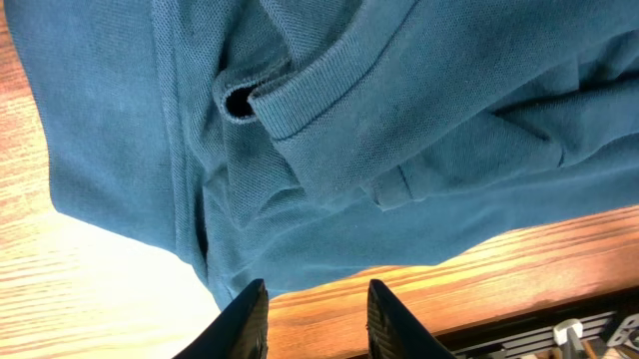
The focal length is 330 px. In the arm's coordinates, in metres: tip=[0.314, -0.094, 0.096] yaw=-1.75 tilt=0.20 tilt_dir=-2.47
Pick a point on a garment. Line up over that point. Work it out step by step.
Garment: at (473, 89)
Where the gripper would land: (290, 134)
Error right in the picture: about 0.089 m
Error up in the picture: about 0.031 m
Picture right, in the arm's axes = (cos(yaw), sin(yaw)) = (cos(-1.75), sin(-1.75)) = (-0.178, -0.984)
Picture up, in the arm's axes = (-sin(yaw), cos(yaw)) = (0.984, -0.178)
Move = error right * picture right + error up * picture up = 0.089 * (-0.178, -0.984) + 0.031 * (0.984, -0.178) = (0.015, -0.093) m
Goal = tip + move = (0.314, -0.094) + (0.015, -0.093) = (0.329, -0.187) m
Length of the move = sqrt(0.015^2 + (-0.093)^2) = 0.094 m
Lined up before the move (within 0.02 m)? 0.094 >= 0.02, so no
